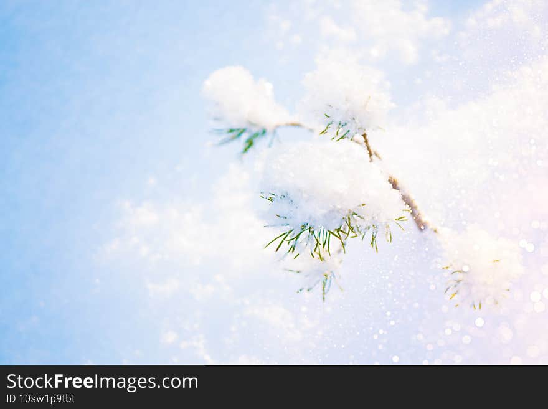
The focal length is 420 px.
Operator: To pick up the snow clump on branch located at column 327, row 197, how wide is it across?
A. 15.3 inches
B. 29.5 inches
C. 4.1 inches
D. 7.9 inches
Robot: C
Operator: Which is nearer to the camera, would you say: the snow clump on branch located at column 327, row 197 or the brown twig located at column 412, row 206?
A. the snow clump on branch
B. the brown twig
Robot: A
Operator: Find the true width of the brown twig located at column 412, row 206. Answer in inches.
Robot: 0.3 inches
